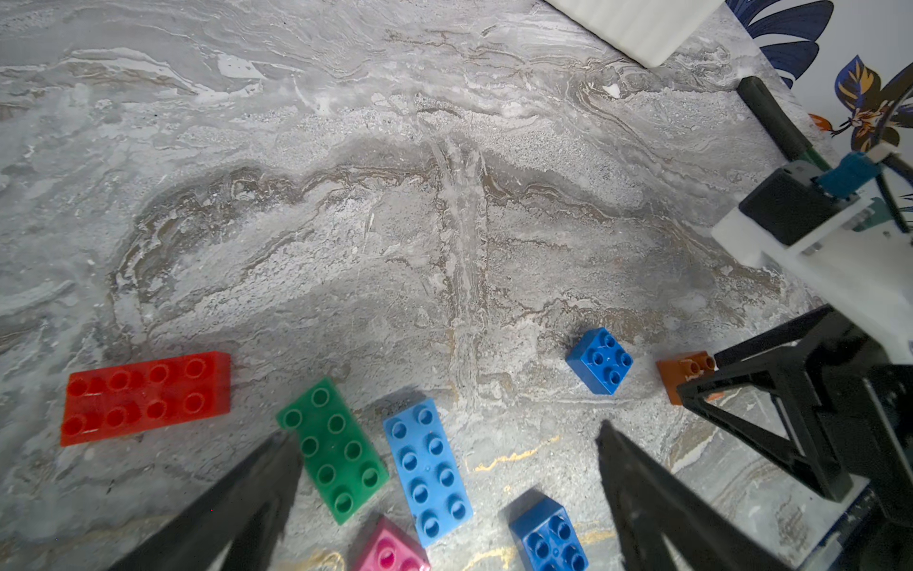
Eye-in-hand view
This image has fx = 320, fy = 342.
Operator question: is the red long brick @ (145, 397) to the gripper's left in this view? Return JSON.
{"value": true}

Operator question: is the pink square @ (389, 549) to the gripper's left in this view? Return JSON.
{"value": true}

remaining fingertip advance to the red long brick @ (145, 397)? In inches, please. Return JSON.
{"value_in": 2.2}

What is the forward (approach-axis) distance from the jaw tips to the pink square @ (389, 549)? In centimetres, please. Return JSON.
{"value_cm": 2.3}

